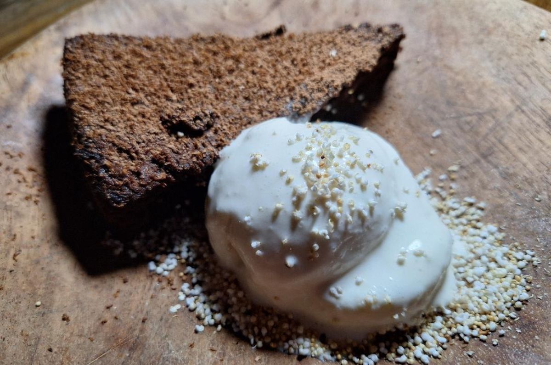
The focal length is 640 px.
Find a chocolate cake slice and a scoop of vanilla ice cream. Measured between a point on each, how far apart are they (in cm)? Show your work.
Chocolate cake slice: pixel (200, 101), depth ≈ 18.3 cm
Scoop of vanilla ice cream: pixel (327, 225), depth ≈ 16.3 cm
Difference in the image plane ≈ 4.9 cm
Depth difference = 18.3 − 16.3 = 2.0 cm
Straight-line distance = √(difference in the image plane² + depth difference²) = √(4.9² + 2.0²) = 5.3 cm
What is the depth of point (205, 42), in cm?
19.9
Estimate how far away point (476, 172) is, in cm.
19.3
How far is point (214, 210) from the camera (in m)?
0.17
